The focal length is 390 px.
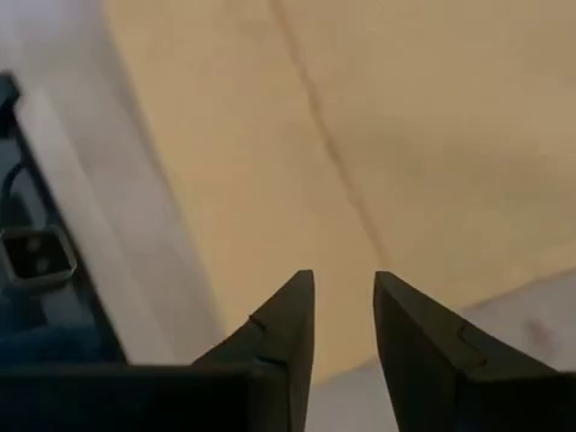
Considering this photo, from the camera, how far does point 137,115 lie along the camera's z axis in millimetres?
278

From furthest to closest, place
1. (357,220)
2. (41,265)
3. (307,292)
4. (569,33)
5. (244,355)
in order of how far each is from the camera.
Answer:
1. (41,265)
2. (357,220)
3. (569,33)
4. (307,292)
5. (244,355)

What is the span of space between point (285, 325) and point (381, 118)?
5.83 inches

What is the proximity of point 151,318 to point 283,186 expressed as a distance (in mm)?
145

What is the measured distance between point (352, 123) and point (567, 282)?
0.402 feet

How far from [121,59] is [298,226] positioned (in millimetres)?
180

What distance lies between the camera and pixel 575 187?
0.155 metres

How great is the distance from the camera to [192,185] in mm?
258

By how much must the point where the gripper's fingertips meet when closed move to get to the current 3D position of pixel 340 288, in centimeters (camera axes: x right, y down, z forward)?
(1.2, 2.0, 10.2)

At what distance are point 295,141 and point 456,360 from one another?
0.173 m

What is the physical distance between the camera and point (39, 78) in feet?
1.078

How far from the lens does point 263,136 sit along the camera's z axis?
0.751ft

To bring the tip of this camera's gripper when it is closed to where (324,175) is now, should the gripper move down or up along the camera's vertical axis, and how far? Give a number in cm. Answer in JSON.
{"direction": "up", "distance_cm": 4.1}

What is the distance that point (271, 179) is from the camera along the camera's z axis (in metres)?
0.228

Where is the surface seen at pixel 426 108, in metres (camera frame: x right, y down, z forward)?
(0.066, -0.051, 0.182)

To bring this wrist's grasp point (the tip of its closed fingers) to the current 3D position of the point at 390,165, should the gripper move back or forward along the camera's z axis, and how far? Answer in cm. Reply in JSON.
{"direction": "forward", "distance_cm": 8.5}

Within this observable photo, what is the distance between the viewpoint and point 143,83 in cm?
27.3

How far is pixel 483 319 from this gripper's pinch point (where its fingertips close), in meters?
0.104

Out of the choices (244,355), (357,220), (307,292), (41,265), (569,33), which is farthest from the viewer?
(41,265)

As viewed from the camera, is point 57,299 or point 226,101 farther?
point 57,299

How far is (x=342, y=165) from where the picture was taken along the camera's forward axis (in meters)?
0.206

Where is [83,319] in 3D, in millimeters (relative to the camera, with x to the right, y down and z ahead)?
(-161, 82, 316)

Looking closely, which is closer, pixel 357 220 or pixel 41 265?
pixel 357 220

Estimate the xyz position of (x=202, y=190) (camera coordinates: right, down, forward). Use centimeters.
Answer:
(-5.5, -1.7, 25.4)

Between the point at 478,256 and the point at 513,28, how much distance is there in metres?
0.101

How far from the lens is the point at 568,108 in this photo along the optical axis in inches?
6.08

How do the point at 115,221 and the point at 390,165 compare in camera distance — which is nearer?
the point at 390,165
